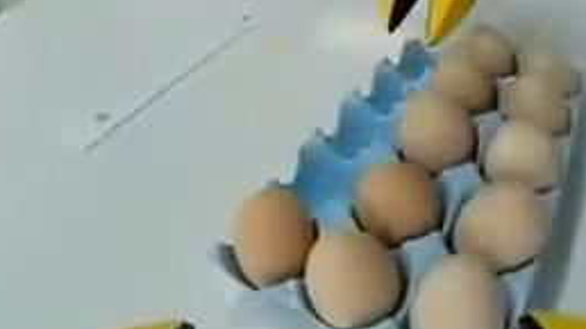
Prompt: which is nearer, the smooth tan egg at 271,221 or the blue egg tray at 337,157
Response: Closer: the smooth tan egg

Prompt: How broad is the smooth tan egg at 271,221?
Response: Just about 4 cm.

Prompt: Determine the distance from the pale egg at 503,221 to the smooth tan egg at 271,221.
Response: roughly 10 cm

